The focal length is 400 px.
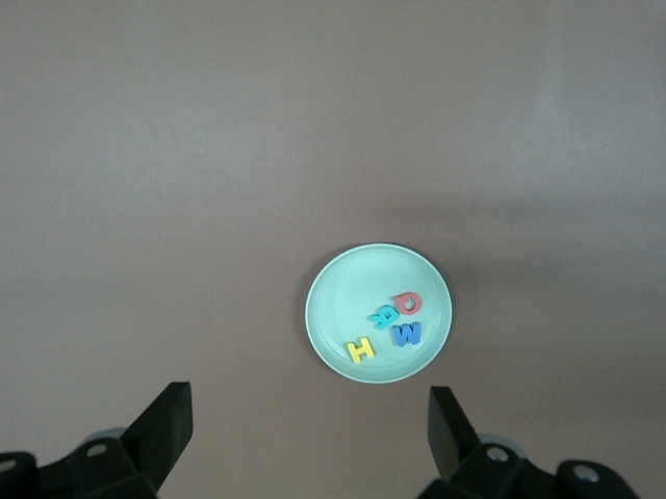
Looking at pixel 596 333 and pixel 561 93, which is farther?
pixel 596 333

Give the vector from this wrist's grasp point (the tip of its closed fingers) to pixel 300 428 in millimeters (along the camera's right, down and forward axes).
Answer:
(-44, 201, 441)

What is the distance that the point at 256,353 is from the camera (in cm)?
58.1

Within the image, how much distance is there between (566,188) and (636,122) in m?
0.12

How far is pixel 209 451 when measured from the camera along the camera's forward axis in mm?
609

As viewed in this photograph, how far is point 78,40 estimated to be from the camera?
1.632 ft

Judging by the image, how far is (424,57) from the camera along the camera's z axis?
1.676 ft

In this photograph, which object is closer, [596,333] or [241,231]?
[241,231]

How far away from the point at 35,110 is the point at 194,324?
0.34 metres

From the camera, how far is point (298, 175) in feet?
1.75

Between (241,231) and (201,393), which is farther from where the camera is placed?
(201,393)

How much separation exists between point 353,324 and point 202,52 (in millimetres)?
409

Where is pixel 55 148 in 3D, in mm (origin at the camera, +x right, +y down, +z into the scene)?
(-366, -138, 521)

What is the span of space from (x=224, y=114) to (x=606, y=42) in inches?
19.64

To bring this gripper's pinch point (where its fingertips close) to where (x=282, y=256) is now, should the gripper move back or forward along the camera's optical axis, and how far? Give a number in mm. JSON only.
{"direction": "forward", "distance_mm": 391}

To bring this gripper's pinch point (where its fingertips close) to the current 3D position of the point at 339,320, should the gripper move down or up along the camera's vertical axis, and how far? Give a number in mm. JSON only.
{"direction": "down", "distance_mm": 32}

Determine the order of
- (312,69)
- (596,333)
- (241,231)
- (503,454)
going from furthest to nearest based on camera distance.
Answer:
(596,333)
(241,231)
(312,69)
(503,454)

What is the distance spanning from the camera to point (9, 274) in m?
0.55

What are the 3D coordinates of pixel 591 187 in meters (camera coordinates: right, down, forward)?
(0.349, -0.091, 0.547)

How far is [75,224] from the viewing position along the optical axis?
1.770 ft

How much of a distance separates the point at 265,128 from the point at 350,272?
222 mm

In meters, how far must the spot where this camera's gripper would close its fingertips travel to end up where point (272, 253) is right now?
0.40

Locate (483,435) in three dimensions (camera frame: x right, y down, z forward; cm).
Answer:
(22.5, 27.8, 61.4)

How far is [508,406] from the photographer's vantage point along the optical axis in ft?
1.99

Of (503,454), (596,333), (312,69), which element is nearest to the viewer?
(503,454)

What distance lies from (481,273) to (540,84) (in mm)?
260

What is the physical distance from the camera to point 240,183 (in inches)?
21.07
